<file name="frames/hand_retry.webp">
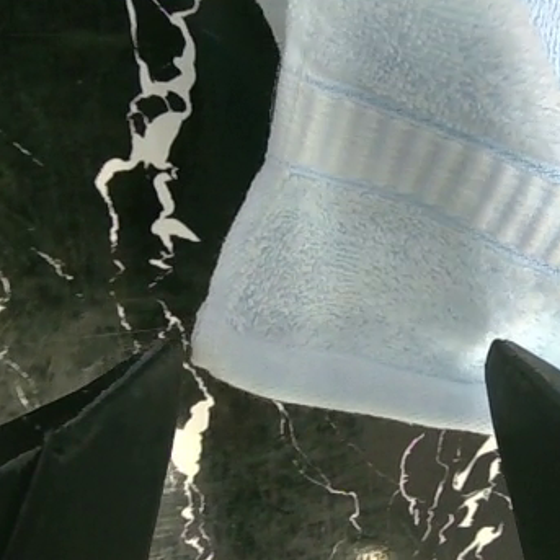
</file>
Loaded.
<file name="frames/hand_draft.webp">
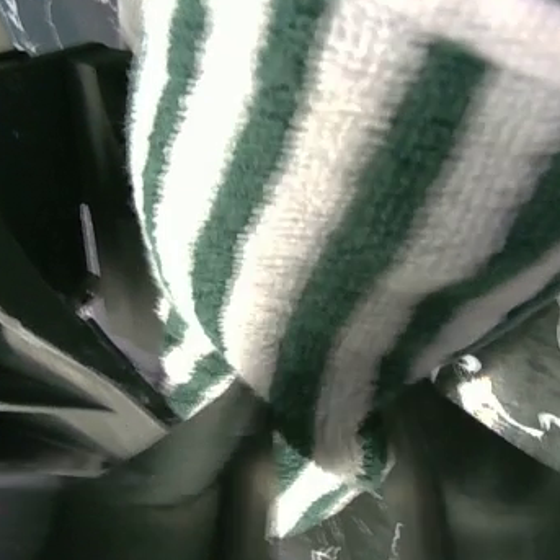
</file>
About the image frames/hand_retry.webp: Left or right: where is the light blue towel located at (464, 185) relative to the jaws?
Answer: Right, no doubt.
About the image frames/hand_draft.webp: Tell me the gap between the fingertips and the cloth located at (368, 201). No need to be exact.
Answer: About 0.07 m straight-line.
